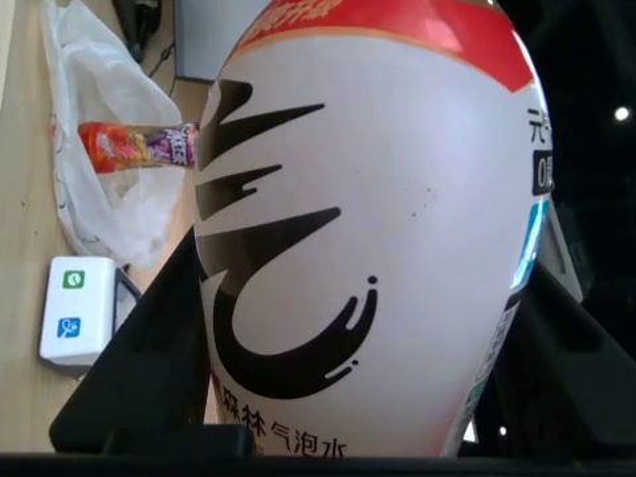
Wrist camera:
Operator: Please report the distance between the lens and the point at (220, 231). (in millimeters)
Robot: 77
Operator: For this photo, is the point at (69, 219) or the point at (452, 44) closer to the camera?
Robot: point at (452, 44)
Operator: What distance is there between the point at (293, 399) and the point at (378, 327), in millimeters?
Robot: 21
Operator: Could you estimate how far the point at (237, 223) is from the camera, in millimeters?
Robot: 74
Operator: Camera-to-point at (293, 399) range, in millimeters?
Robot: 77
